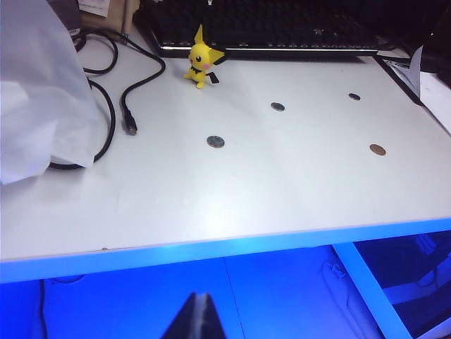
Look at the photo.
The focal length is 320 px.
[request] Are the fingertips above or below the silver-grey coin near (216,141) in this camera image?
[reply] below
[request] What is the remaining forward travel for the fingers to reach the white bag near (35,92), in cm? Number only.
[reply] 21.0
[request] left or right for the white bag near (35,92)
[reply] left
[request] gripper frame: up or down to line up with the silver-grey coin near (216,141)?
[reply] down
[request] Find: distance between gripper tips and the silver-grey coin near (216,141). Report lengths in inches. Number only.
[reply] 9.8
